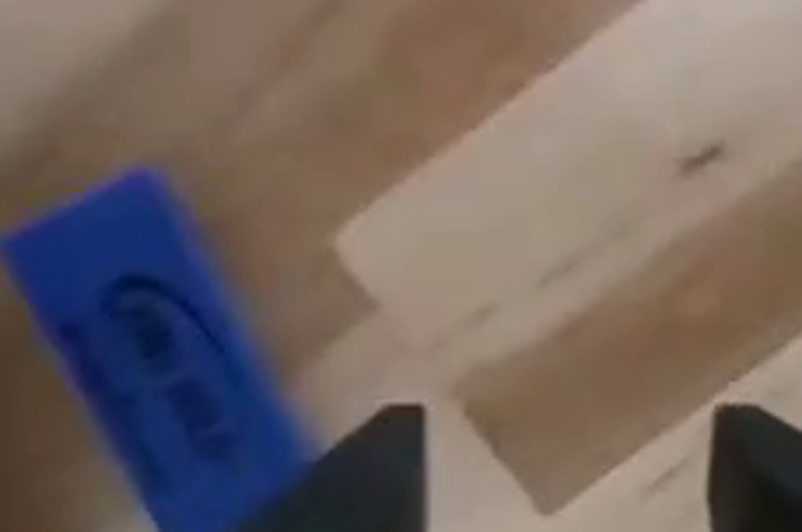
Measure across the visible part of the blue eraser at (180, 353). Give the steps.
Physical size ~ 2.1 cm
Edge pixels: (86, 404), (240, 321)
Size in the image = sqrt((240 - 86)**2 + (404 - 321)**2) = 175 px
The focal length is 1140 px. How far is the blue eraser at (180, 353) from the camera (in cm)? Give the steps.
Distance = focal length * physical size / size in the image = 1140 * 2.1 / 175 = 13.7 cm
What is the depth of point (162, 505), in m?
0.138
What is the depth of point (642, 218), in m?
0.137
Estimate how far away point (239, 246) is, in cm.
13.4
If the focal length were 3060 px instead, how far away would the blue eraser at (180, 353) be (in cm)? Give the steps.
Distance = focal length * physical size / size in the image = 3060 * 2.1 / 175 = 36.7 cm
